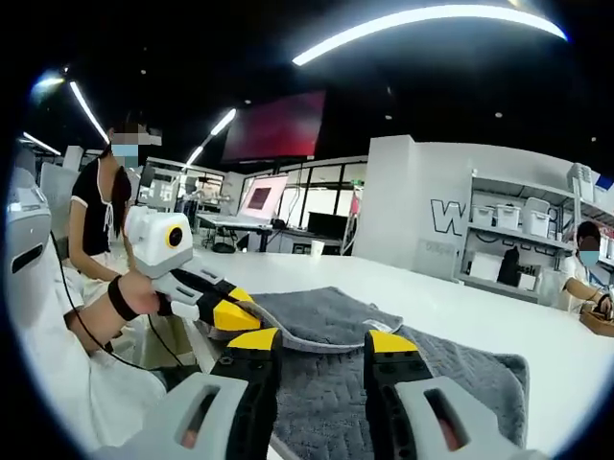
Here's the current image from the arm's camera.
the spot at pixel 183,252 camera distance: 0.21 m.
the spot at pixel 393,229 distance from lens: 2.70 m.
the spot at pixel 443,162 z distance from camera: 2.40 m.
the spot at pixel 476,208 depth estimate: 1.75 m.
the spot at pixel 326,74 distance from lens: 1.92 m.
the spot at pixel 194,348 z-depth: 0.19 m.
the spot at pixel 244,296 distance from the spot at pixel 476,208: 2.45 m.
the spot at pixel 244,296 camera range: 0.21 m.
